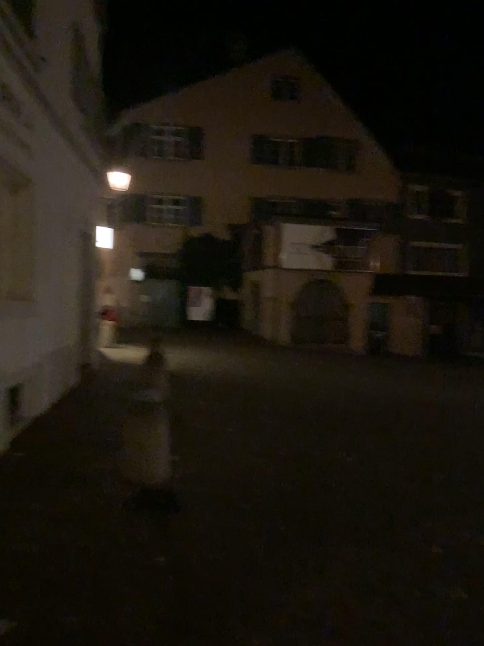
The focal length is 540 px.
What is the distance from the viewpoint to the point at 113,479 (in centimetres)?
430

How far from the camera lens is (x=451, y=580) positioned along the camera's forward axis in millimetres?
3213

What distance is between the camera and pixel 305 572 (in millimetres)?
3141

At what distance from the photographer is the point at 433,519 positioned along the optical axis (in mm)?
4055

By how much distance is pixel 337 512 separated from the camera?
4.05 meters

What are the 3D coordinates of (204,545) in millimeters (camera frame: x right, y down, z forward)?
(-230, 1428, 3348)

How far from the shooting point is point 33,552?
121 inches

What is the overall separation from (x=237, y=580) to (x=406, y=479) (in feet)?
7.82

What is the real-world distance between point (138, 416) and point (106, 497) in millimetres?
697

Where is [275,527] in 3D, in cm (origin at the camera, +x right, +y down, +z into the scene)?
(23, 146, 370)

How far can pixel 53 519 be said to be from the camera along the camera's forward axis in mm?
3510

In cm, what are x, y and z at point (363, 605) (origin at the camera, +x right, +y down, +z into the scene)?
(65, 154, 287)

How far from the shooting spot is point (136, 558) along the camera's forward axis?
10.2 ft

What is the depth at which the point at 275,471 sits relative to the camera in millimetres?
4754
